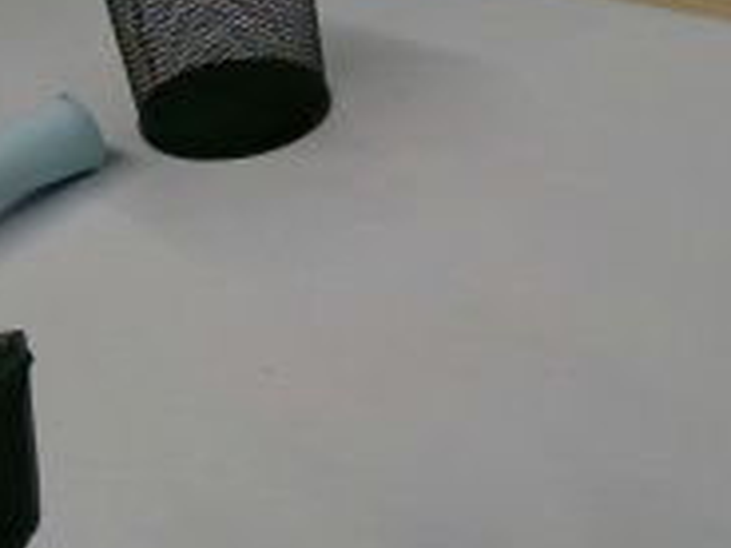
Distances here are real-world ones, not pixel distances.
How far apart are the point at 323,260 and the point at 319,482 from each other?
0.092 m

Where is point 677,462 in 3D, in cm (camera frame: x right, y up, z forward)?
(7.6, -4.6, 20.8)

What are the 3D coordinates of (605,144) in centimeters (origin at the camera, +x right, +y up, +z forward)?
(9.1, 4.8, 32.6)

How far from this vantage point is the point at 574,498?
20.3 cm

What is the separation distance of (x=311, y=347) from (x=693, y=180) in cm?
14.8

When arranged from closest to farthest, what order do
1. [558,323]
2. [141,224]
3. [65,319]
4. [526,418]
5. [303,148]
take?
[526,418]
[558,323]
[65,319]
[141,224]
[303,148]

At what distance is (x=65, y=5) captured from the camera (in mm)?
500

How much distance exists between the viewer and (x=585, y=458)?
0.212 m

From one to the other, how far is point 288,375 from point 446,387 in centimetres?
4.6

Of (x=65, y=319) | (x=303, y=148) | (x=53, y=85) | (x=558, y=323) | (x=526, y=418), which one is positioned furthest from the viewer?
(x=53, y=85)

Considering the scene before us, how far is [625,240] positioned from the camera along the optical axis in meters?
0.278

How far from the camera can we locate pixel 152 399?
9.66 inches

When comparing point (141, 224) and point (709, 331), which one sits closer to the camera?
point (709, 331)

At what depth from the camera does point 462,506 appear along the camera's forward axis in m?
0.205

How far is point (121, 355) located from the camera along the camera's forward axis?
0.261 m

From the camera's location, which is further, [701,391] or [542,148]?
[542,148]

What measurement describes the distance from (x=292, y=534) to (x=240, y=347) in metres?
0.070

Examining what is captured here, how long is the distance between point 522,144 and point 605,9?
5.18 inches

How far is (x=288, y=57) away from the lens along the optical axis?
0.340m

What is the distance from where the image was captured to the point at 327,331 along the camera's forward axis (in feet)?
0.851

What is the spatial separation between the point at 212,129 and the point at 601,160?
14.9 centimetres

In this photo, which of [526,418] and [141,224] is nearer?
[526,418]

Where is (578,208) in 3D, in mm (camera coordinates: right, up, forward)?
(73, 22, 295)
